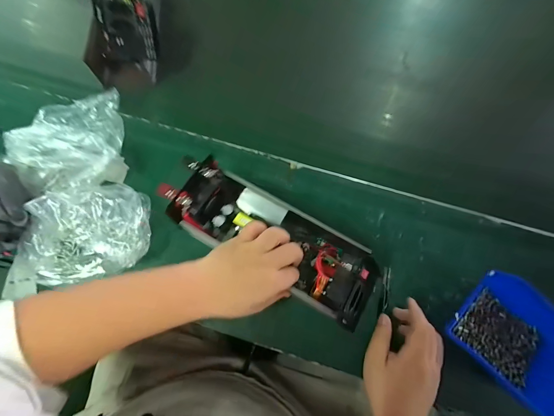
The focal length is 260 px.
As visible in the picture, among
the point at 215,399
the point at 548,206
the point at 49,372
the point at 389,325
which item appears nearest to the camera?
the point at 49,372

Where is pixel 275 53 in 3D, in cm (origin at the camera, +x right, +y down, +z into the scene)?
(-0.6, -49.6, 82.8)

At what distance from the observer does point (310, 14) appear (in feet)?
2.598

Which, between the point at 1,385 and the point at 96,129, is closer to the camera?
the point at 1,385

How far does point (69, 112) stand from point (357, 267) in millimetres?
539

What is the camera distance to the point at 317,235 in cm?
39.4

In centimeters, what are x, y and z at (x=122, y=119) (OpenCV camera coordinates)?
(-27.6, -15.8, 45.9)

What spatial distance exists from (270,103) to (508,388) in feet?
2.804

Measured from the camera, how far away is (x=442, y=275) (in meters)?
0.394

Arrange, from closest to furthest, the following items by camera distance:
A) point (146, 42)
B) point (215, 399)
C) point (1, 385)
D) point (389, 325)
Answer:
point (1, 385), point (389, 325), point (215, 399), point (146, 42)

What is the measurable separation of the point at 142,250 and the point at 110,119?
253 millimetres

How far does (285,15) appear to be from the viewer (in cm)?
78.6

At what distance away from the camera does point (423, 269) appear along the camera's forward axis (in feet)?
1.314

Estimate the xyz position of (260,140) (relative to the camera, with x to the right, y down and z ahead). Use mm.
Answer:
(-56, -234, 888)

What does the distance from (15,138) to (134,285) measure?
323 millimetres

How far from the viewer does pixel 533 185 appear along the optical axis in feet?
2.347

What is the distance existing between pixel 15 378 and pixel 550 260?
887 mm

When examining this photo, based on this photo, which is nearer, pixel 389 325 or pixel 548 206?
pixel 389 325

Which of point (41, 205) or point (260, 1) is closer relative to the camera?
point (41, 205)

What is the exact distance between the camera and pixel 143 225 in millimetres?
386

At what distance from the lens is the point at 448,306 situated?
378mm

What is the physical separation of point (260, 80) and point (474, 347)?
2.777 feet

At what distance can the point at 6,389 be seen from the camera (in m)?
0.207
